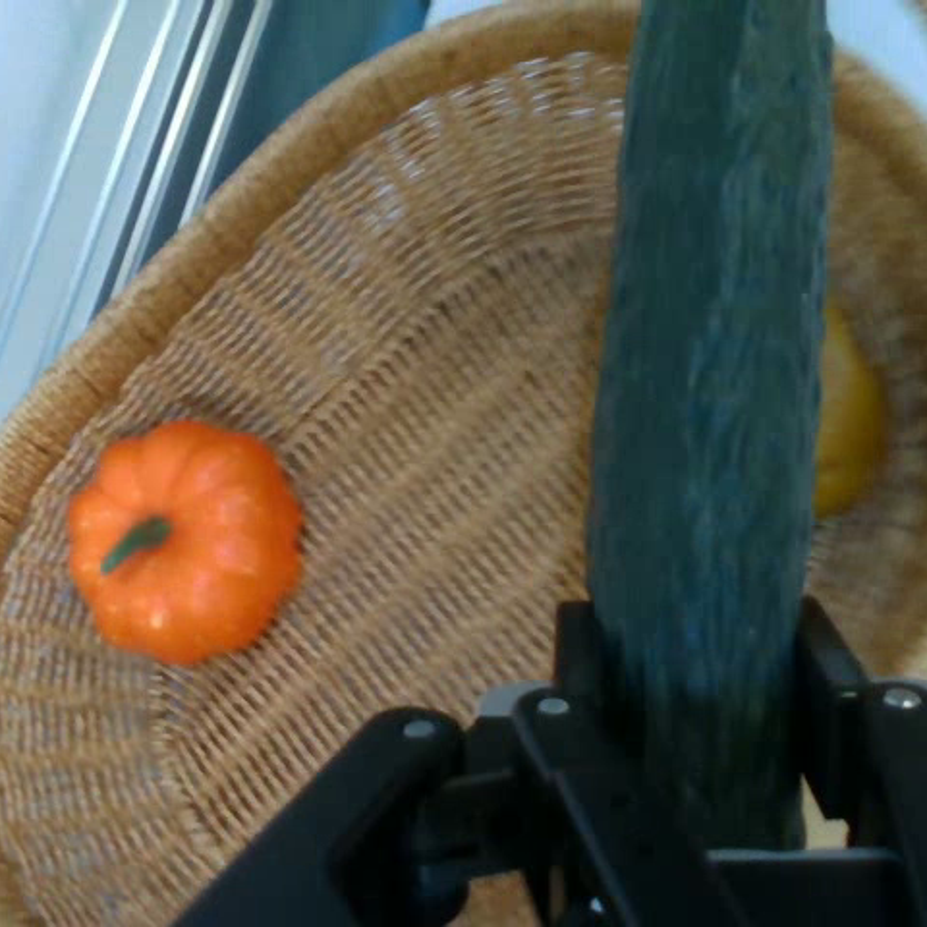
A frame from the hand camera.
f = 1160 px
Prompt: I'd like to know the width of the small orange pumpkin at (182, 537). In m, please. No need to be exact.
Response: Approximately 0.07 m.

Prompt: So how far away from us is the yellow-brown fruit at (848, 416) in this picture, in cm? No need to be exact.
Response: Approximately 32 cm.

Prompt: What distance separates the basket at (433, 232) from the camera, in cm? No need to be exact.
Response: Approximately 42 cm.

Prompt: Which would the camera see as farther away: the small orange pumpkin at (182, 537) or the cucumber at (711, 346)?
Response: The small orange pumpkin.

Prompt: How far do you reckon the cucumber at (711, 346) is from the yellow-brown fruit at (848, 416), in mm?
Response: Approximately 178 mm.

